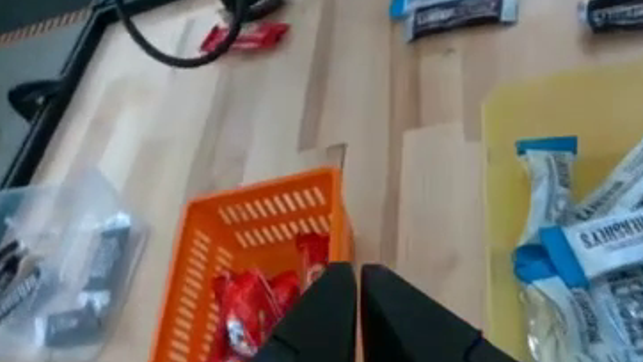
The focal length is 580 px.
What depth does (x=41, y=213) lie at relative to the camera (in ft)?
1.668

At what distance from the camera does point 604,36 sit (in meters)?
0.400

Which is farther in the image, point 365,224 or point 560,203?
point 365,224

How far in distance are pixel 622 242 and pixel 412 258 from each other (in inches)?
4.72

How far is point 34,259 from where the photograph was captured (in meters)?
0.484

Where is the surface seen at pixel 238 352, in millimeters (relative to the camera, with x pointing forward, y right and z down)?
(324, -47, 97)

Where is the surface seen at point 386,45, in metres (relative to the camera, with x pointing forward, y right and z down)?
(0.489, 0.054, -0.114)

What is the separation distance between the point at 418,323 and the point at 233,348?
0.268 m

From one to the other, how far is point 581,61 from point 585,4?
4.0cm

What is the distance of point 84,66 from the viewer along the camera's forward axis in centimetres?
69.2

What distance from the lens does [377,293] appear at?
9.1 centimetres

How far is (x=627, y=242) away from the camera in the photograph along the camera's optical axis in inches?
10.90

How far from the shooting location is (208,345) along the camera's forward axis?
0.359m

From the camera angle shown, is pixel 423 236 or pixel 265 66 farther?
pixel 265 66

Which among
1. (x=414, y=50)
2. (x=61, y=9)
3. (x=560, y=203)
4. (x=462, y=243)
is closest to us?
(x=560, y=203)

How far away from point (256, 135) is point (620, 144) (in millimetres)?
274

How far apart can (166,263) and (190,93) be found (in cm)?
19.7

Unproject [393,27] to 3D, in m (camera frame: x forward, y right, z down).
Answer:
(0.499, 0.061, -0.132)

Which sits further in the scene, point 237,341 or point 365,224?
point 365,224

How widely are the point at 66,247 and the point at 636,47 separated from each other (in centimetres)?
46.1

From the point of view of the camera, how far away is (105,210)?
1.526ft

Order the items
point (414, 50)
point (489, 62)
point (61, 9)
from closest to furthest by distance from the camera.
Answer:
point (489, 62) < point (414, 50) < point (61, 9)

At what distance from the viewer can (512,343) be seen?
297 millimetres
